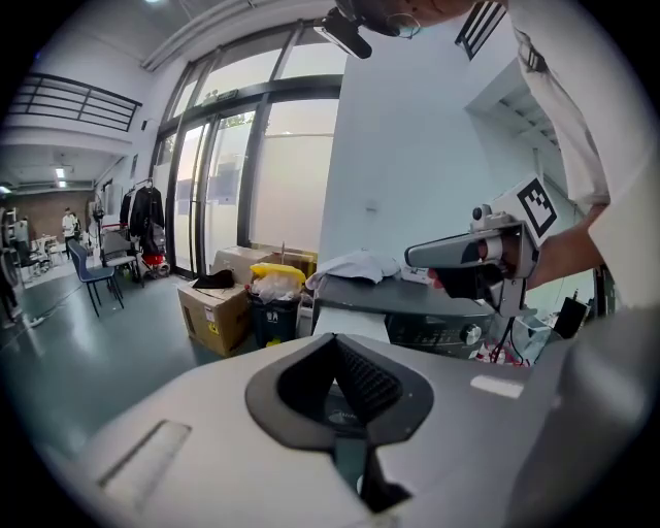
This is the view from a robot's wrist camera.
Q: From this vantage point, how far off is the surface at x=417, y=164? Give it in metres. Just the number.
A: 1.007
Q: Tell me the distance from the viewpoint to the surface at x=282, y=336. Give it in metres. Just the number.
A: 1.107
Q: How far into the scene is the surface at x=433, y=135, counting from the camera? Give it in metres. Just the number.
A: 0.928
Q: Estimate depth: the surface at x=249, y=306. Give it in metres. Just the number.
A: 1.125
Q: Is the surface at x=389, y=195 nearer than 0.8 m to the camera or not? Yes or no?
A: No.
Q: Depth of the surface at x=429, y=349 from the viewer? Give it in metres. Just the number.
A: 0.370
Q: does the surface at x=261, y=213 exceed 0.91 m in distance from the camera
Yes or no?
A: Yes.
